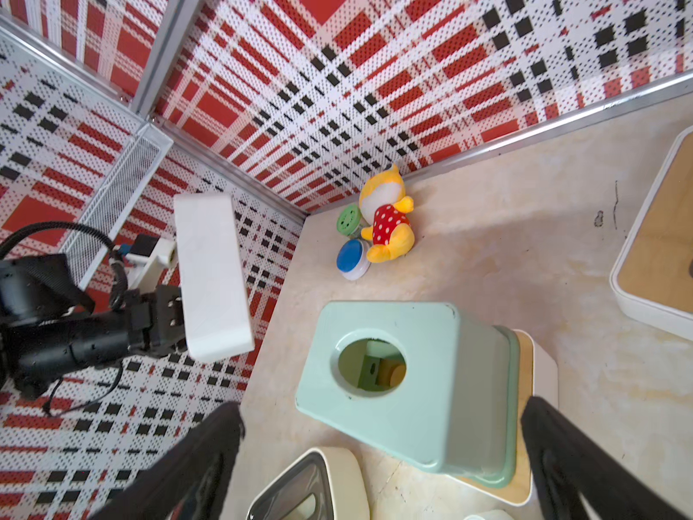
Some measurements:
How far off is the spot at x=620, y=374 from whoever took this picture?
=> 26.3 centimeters
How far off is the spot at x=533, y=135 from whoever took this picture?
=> 45.0 centimeters
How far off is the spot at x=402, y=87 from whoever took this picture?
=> 49.9 centimeters
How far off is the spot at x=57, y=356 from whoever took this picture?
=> 34.3 centimeters
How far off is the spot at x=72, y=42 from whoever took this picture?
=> 60.9 centimeters
